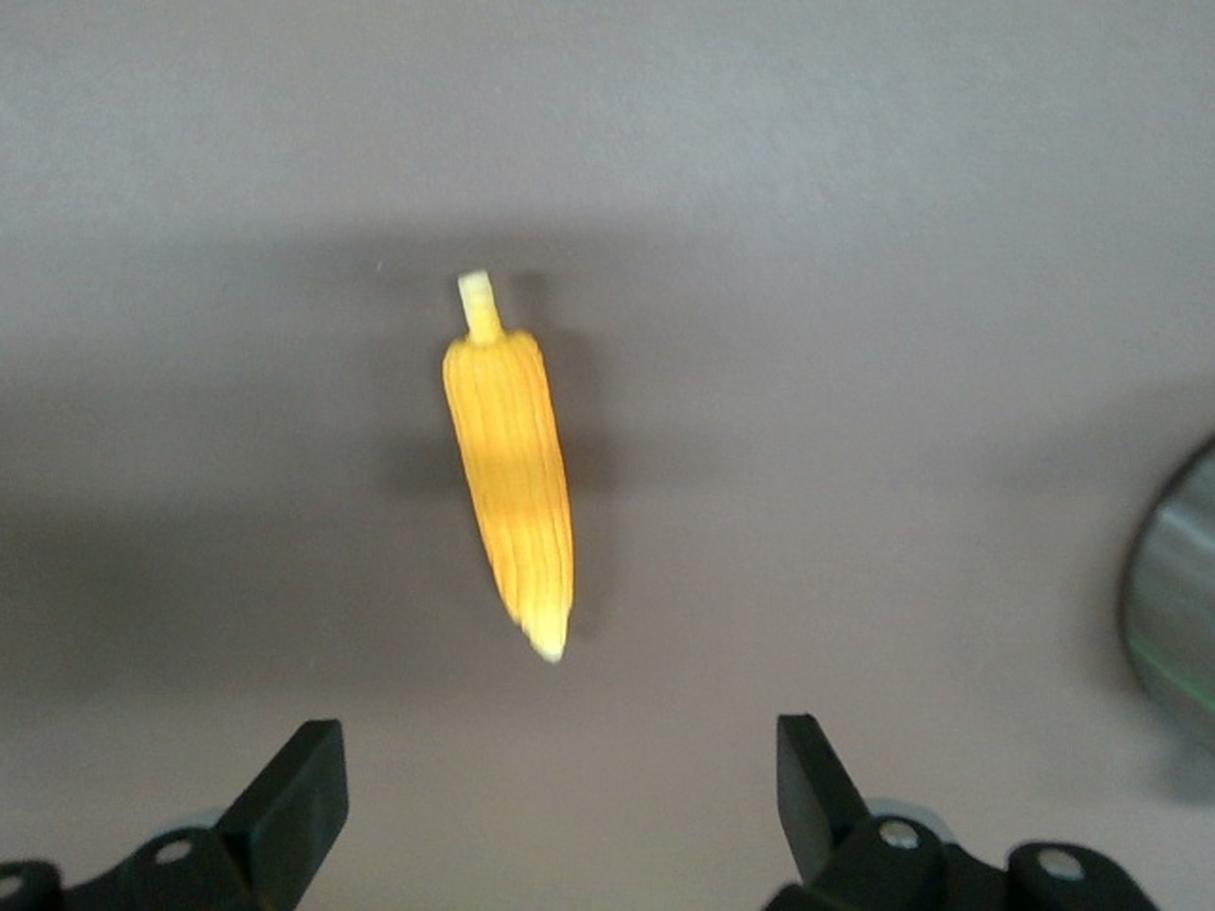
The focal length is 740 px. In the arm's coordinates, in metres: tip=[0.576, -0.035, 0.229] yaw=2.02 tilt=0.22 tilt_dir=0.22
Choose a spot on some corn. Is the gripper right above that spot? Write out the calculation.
Corn: pixel (496, 380)
Spot straight below the gripper: (608, 431)
Error right in the picture ≈ -0.050 m
Error up in the picture ≈ 0.035 m
Picture right, in the arm's axes = (cos(yaw), sin(yaw)) = (cos(2.02), sin(2.02)) = (-0.434, 0.901)
Picture up, in the arm's axes = (-sin(yaw), cos(yaw)) = (-0.901, -0.434)
Move = error right * picture right + error up * picture up = -0.050 * (-0.434, 0.901) + 0.035 * (-0.901, -0.434) = (-0.010, -0.060) m
Target = tip + move = (0.576, -0.035) + (-0.010, -0.060) = (0.566, -0.095) m
Length of the move = sqrt((-0.010)^2 + (-0.060)^2) = 0.061 m
Lined up (within 0.02 m)? 0.061 >= 0.02, so no
